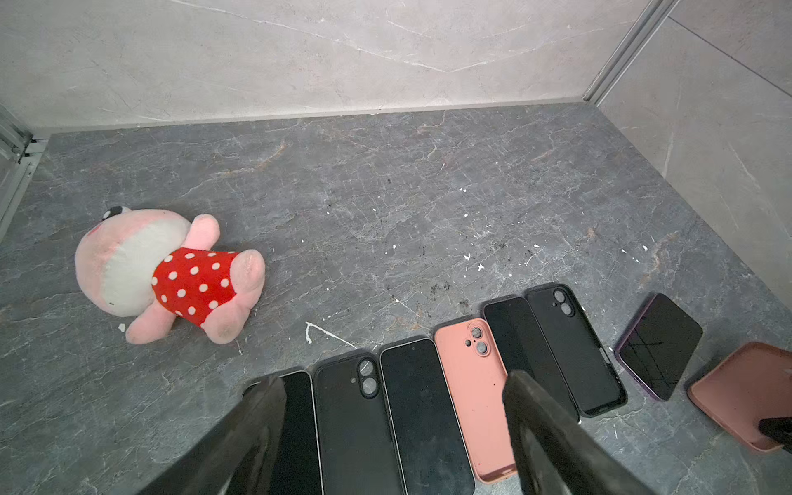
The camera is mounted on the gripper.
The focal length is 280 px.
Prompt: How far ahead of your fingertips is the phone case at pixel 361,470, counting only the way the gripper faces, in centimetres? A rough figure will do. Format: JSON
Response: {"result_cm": 8}

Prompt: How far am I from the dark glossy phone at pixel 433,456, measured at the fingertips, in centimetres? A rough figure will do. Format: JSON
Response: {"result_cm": 25}

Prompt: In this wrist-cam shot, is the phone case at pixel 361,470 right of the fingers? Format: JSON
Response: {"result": false}

